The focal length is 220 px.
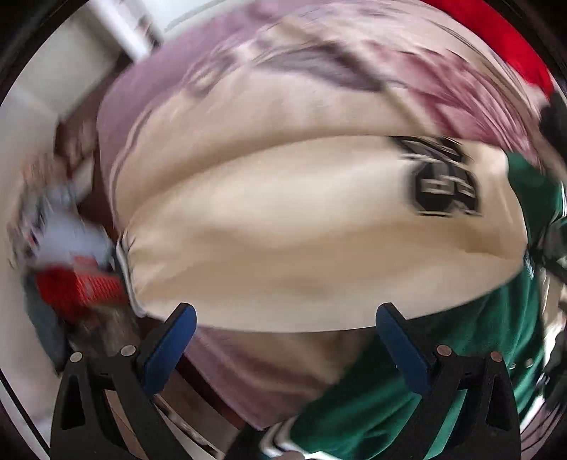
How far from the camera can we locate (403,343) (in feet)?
0.26
